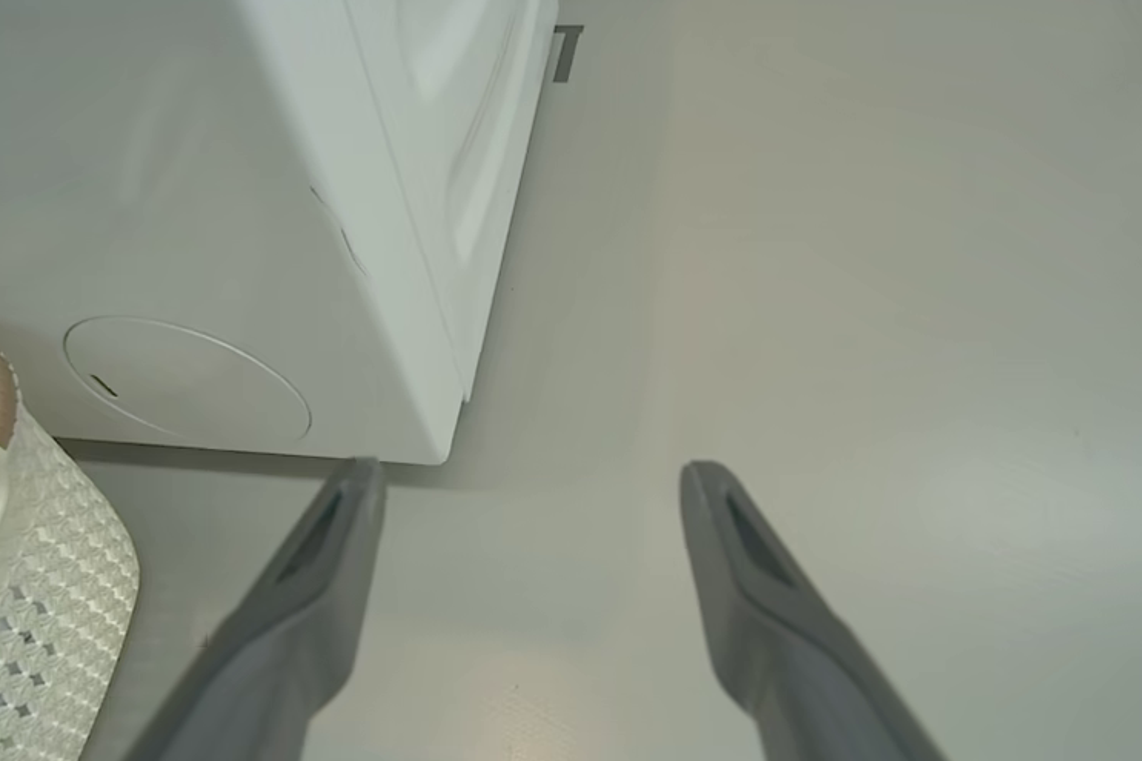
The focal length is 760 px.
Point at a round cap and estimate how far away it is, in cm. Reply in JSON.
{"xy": [186, 382], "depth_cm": 32.6}
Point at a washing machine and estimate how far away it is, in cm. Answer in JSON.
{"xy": [318, 166], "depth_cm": 22.0}
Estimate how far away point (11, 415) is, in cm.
26.6
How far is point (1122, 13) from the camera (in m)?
0.541
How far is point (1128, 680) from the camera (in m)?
0.294
